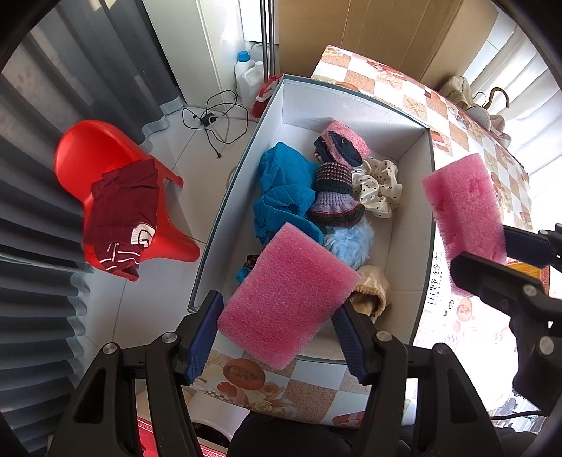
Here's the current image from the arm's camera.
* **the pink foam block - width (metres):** 0.04
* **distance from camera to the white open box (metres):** 0.23
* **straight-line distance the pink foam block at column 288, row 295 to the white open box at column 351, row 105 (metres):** 0.26
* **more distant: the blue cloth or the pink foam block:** blue cloth
